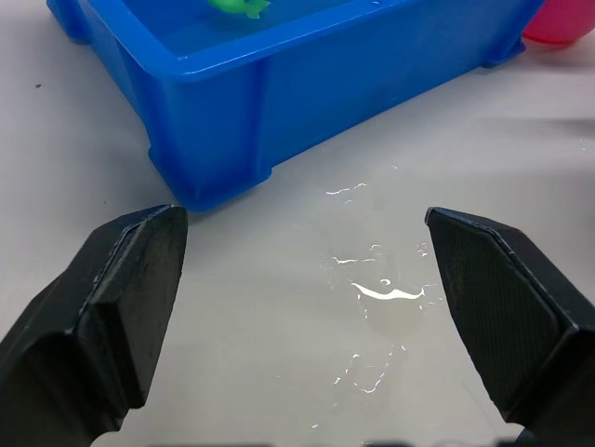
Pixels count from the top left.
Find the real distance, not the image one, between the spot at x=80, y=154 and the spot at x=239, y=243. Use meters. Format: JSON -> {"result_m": 0.100}
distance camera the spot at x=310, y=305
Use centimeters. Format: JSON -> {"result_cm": 16.5}
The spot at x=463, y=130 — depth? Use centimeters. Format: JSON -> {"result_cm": 23.8}
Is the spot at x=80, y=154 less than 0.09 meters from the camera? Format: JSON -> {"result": false}
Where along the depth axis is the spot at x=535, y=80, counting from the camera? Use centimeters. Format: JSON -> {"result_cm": 27.7}
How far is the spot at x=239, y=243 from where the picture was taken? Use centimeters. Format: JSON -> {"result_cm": 17.6}
